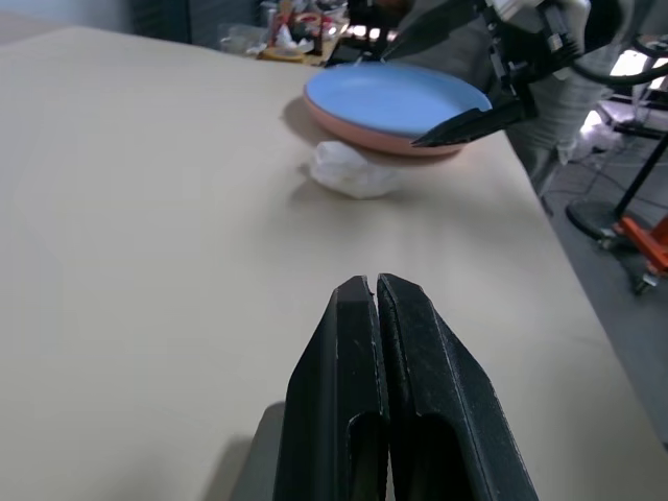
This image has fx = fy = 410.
Prompt: Which is closer to where the photo was taken from, the surface at (x=566, y=306) or the pink plate at pixel (x=365, y=135)? Answer in a sentence.
Response: I'd say the surface at (x=566, y=306).

Prompt: Depth reading at the surface at (x=413, y=339)? Round it. Tell me briefly.
Response: Around 7 cm.

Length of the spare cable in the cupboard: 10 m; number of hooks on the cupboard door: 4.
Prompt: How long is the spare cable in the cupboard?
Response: The spare cable in the cupboard is 10 m long.

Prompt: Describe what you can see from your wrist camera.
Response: My dark gripper fingers are held together above a pale tabletop. Further along the table are a crumpled white item and a blue plate-like object with a pinkish one beneath it, with another dark gripper reaching in beside them. The background is blurry, with assorted clutter and a floor to the right.

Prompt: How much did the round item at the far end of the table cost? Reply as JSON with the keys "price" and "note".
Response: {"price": null, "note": "The price can't be told from the photo."}

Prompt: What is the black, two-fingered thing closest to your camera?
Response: A robot gripper

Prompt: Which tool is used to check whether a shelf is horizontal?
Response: A spirit level

